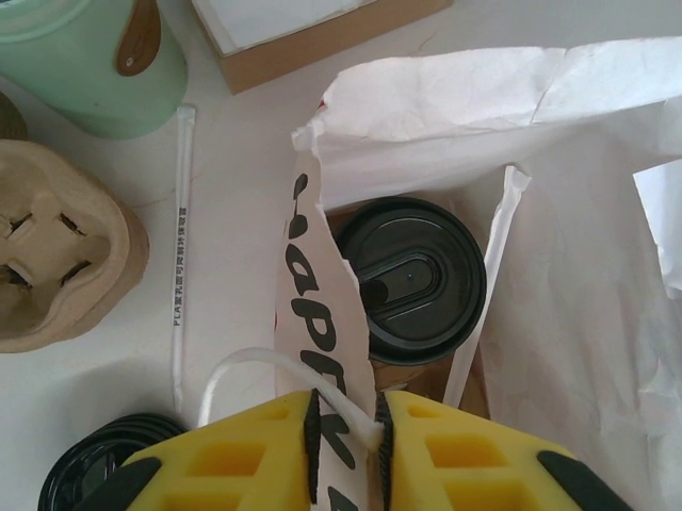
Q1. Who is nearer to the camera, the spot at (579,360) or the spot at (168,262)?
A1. The spot at (579,360)

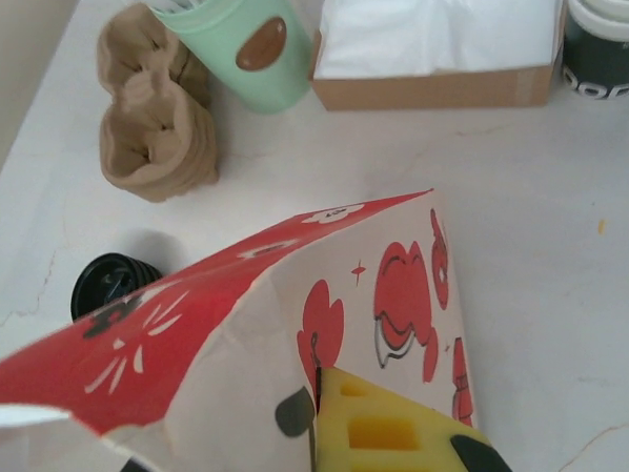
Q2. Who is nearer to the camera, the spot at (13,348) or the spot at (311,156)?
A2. The spot at (311,156)

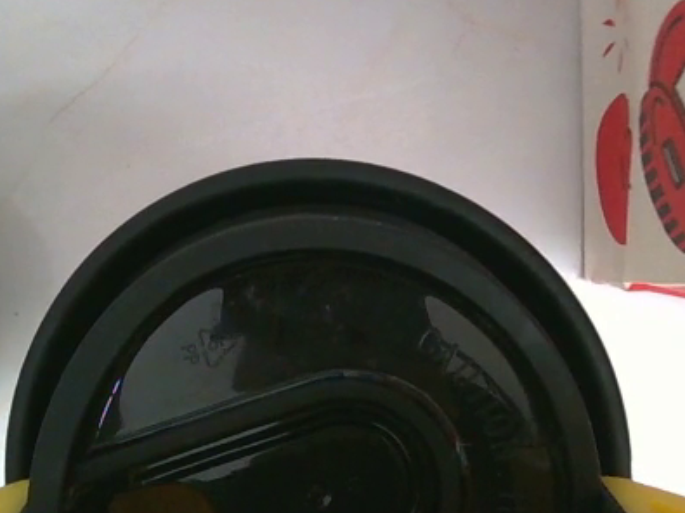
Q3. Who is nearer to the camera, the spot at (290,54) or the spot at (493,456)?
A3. The spot at (493,456)

